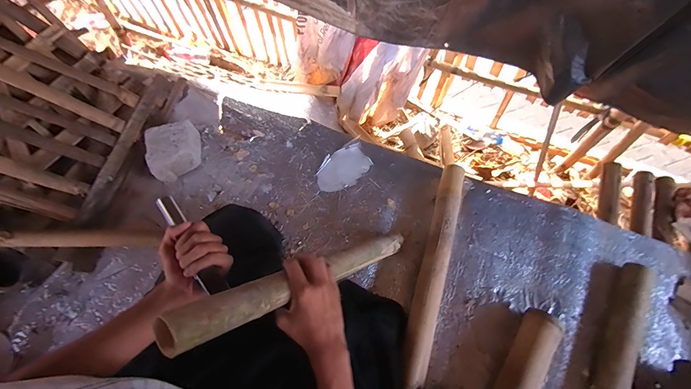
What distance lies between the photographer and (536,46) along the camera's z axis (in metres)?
0.958

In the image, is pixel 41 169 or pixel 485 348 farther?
pixel 41 169

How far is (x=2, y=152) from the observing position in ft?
2.351

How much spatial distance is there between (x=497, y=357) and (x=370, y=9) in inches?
39.49

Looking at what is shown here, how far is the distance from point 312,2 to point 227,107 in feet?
1.540

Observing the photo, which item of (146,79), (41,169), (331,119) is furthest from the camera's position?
(331,119)

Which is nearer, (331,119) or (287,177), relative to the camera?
(287,177)

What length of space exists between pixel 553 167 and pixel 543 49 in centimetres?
69.6

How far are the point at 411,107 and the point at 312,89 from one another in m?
0.492

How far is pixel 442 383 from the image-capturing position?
0.648 meters

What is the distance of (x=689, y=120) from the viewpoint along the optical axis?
0.913 meters

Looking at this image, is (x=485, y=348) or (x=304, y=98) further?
(x=304, y=98)

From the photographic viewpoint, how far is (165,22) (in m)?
1.902

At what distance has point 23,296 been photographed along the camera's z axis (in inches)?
27.66

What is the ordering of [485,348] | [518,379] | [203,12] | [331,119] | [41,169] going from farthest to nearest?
[203,12]
[331,119]
[41,169]
[485,348]
[518,379]

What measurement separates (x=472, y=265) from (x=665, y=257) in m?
0.459

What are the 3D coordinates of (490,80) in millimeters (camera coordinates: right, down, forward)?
(566, -447, 1250)

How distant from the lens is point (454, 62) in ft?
4.252

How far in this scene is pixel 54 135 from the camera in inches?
30.30

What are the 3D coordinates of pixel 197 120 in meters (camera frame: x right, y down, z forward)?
(-0.425, -0.212, 0.916)

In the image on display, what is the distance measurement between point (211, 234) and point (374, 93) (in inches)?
40.25

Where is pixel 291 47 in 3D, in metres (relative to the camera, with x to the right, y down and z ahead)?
(-0.287, -0.785, 1.701)

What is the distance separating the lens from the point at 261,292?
0.461 metres
